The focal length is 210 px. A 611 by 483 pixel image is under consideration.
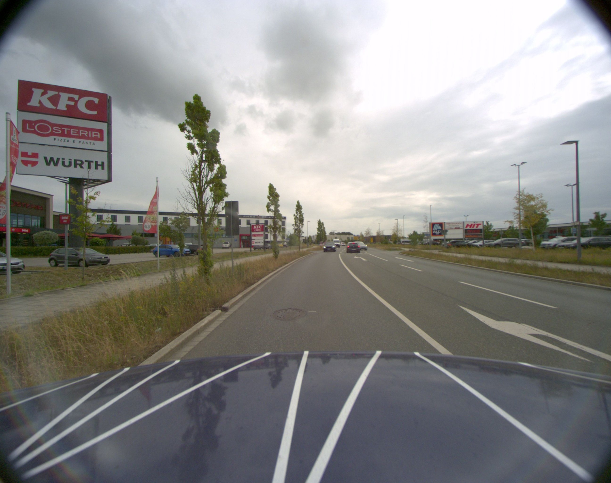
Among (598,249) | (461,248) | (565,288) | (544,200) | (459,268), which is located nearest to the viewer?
(565,288)

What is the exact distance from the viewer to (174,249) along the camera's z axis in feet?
84.0

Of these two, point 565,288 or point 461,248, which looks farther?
point 461,248

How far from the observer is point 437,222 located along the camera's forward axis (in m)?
36.0

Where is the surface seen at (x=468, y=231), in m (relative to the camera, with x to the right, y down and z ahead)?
(26.41, -2.06, 35.00)

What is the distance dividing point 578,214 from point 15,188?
5848 cm

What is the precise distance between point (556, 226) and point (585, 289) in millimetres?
92642

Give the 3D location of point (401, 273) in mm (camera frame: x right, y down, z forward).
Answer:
(4663, 1442, 10558)

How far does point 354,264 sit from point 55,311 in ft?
44.0

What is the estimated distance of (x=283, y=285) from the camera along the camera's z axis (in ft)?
27.5

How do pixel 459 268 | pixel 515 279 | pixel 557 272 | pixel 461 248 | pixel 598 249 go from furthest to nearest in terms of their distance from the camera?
pixel 461 248 > pixel 598 249 > pixel 459 268 > pixel 557 272 > pixel 515 279

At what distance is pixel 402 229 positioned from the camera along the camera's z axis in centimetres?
6100

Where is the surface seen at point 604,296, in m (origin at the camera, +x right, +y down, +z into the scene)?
(8.94, 1.57, 6.44)

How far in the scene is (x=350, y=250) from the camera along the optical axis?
1102 inches

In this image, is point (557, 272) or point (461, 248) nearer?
point (557, 272)

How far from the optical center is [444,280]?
870 cm

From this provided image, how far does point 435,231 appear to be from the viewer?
3612 cm

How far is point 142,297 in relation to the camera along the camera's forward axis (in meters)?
5.64

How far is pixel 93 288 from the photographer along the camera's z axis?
297 inches

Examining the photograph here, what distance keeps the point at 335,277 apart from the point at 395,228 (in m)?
57.4

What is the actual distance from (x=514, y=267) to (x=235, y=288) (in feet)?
49.5

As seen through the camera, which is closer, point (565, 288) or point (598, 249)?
point (565, 288)

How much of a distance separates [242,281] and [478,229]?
40.7 m
